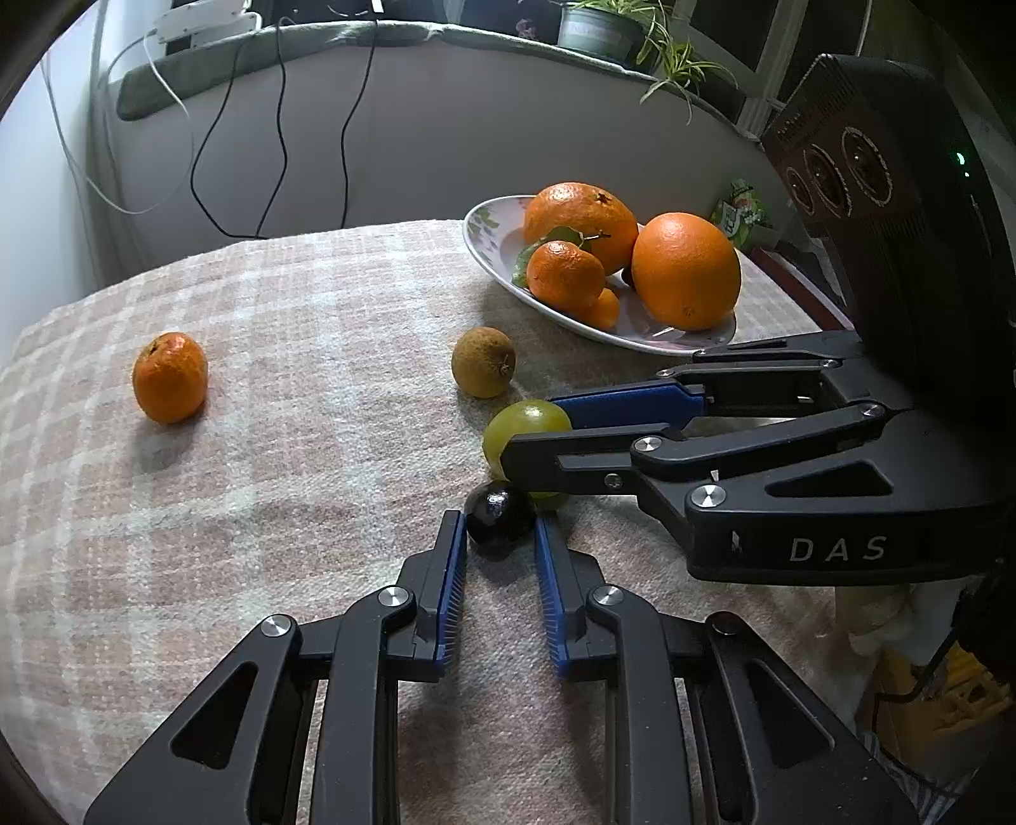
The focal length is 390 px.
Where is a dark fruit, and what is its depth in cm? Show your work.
Position in the image: (499, 511)
Edge pixels: (473, 541), (520, 490)
Size in pixels = √((520 - 473)² + (541 - 490)²) = 69 px
Physical size ≈ 2.2 cm
Distance from the camera = focal length · physical size / size in pixels = 390 · 2.2 / 69 = 12.4 cm
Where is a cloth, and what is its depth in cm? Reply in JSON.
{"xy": [308, 499], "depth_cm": 12.5}
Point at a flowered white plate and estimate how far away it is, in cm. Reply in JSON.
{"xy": [492, 227], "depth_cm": 22.6}
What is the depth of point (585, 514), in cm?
14.4
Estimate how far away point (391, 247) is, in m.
0.240
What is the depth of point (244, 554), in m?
0.106
